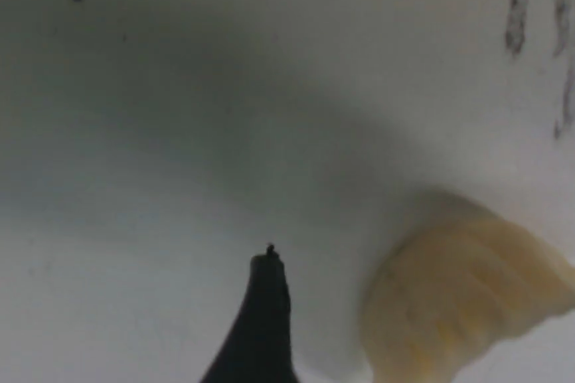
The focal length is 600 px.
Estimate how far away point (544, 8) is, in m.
0.138
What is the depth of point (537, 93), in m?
0.141
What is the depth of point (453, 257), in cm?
13.6
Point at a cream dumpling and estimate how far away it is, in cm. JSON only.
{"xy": [457, 297], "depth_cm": 13.0}
